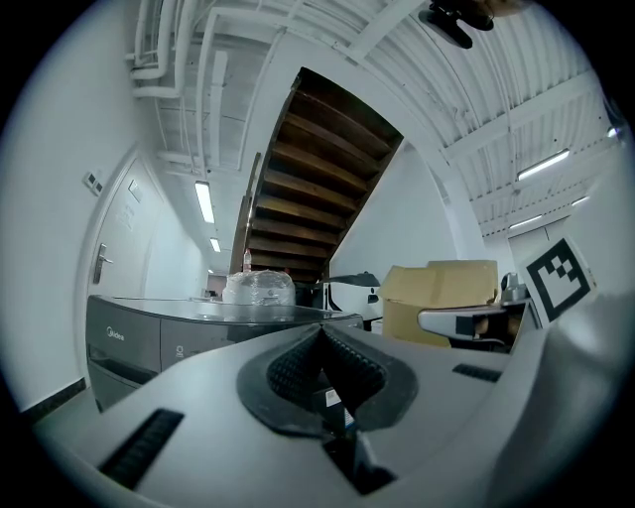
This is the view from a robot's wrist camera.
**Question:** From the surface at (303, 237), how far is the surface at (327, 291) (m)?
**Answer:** 0.78

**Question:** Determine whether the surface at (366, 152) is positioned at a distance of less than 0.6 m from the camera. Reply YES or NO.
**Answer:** NO.

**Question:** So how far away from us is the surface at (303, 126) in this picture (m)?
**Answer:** 1.05

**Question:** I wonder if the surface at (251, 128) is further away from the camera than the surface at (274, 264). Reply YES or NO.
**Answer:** NO.

